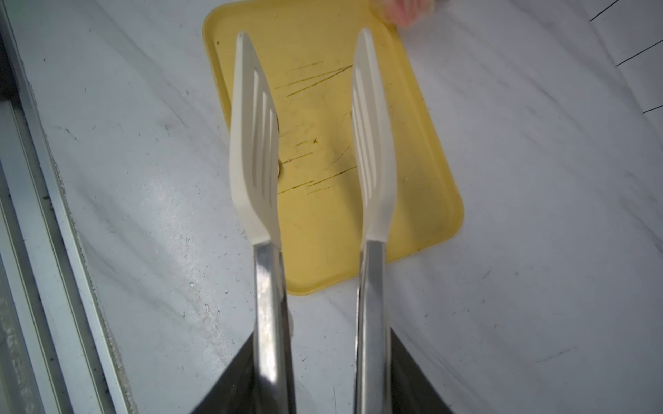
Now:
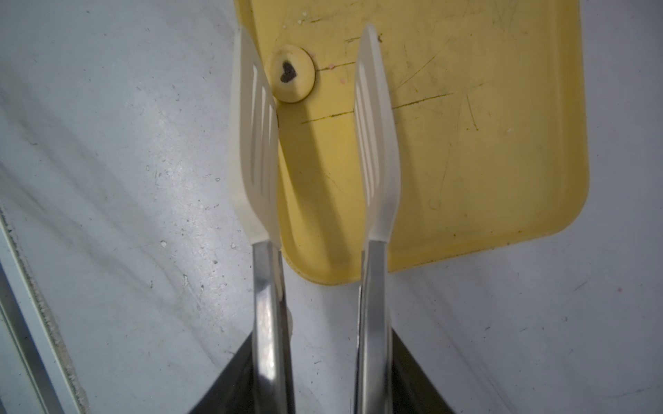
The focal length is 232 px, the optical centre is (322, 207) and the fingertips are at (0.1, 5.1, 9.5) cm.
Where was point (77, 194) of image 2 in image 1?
[137, 259]
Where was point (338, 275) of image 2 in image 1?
[308, 287]
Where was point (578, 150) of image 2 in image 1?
[449, 184]
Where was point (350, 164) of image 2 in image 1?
[308, 214]
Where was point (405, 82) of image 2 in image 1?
[335, 161]
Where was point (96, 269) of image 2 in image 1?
[147, 309]
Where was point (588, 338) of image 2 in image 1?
[504, 313]
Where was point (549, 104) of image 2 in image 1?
[427, 159]
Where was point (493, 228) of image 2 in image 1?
[409, 242]
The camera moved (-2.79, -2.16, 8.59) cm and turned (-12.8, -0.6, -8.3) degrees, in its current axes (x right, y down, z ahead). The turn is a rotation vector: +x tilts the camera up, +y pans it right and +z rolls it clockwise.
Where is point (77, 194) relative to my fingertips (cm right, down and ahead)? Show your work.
In image 1: (137, 259)
Lens distortion: small
Corrected for the turn = (137, 259) rotated by (12.8, 0.6, 8.3) degrees = (141, 180)
Disparity in x = 141 - 77 = 64 px
Pixels from centre = 141 - 322 = -181 px
Depth = (focal length × move right - pixels from centre × move ahead) / disparity = (232 × (-2.79) - (-181) × 8.59) / 64 = (-647.28 - (-1554.79)) / 64 = 907.51 / 64 = 14.2 cm
Right of the camera = (x - centre x) × depth / focal length = (77 - 322) × 14.2 / 232 = -15.0 cm
Down from the camera = (y - centre y) × depth / focal length = (194 - 207) × 14.2 / 232 = -0.8 cm
Offset = (right, down, depth) - fingertips = (-15.0, -0.8, 14.2) - (0.1, 5.1, 9.5) = (-15.1, -5.9, 4.7) cm
Between the fingers? no
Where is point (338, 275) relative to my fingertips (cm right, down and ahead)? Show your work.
In image 1: (308, 287)
Lens distortion: small
Corrected for the turn = (308, 287) rotated by (12.8, 0.6, 8.3) degrees = (304, 230)
Disparity in y = 230 - 275 = -45 px
Pixels from centre = 230 - 207 = 23 px
Depth = (focal length × move down - pixels from centre × move ahead) / disparity = (232 × (-2.16) - 23 × 8.59) / (-45) = (-501.12 - 197.57) / (-45) = -698.69 / (-45) = 15.5 cm
Right of the camera ≈ 1.1 cm
Down from the camera ≈ 4.3 cm
Offset = (right, down, depth) - fingertips = (1.1, 4.3, 15.5) - (0.1, 5.1, 9.5) = (1.0, -0.8, 6.0) cm
Between the fingers? no
